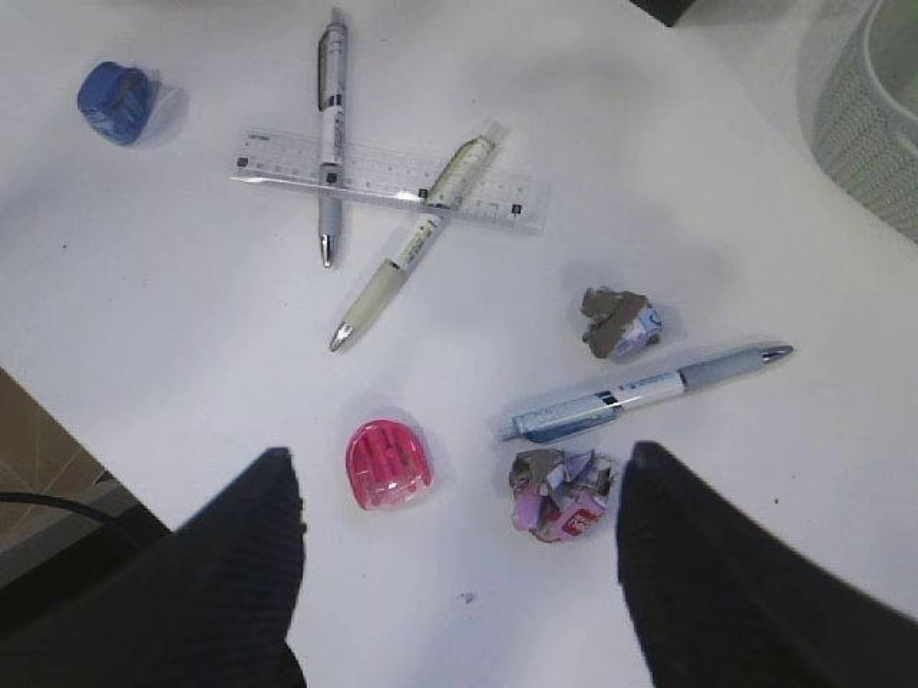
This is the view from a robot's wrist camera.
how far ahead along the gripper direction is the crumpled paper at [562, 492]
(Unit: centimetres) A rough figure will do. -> 16 cm
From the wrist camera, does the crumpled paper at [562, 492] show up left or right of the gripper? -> Right
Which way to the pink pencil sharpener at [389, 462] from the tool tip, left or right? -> Left
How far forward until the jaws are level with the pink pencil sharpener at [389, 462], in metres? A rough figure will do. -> 0.18 m
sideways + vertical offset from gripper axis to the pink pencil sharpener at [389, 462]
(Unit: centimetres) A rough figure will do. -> 3 cm to the left; 13 cm down
